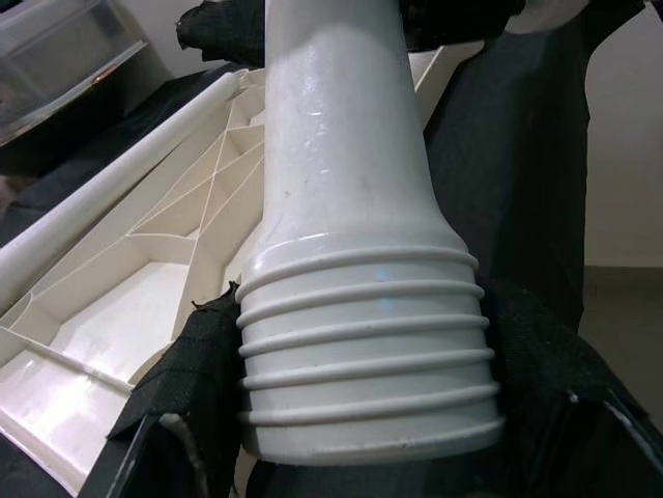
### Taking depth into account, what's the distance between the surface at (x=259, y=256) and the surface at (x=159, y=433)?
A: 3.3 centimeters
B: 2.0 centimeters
A: 3.3 centimeters

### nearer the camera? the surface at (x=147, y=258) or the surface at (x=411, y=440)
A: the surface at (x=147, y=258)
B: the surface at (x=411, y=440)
B: the surface at (x=411, y=440)

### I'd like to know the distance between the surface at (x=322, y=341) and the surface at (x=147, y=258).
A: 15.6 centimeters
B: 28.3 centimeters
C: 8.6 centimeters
B: 28.3 centimeters

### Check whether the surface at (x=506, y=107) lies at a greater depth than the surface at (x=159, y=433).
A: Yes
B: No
A: Yes

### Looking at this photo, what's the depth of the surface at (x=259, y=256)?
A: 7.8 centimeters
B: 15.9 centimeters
A: 7.8 centimeters

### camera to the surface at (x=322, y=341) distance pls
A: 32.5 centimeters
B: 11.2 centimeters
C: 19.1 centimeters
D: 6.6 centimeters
D: 6.6 centimeters

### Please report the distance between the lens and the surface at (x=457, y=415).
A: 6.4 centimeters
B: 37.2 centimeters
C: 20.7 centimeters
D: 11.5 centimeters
A: 6.4 centimeters

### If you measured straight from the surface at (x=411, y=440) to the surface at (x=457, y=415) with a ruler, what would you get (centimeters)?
0.9 centimeters

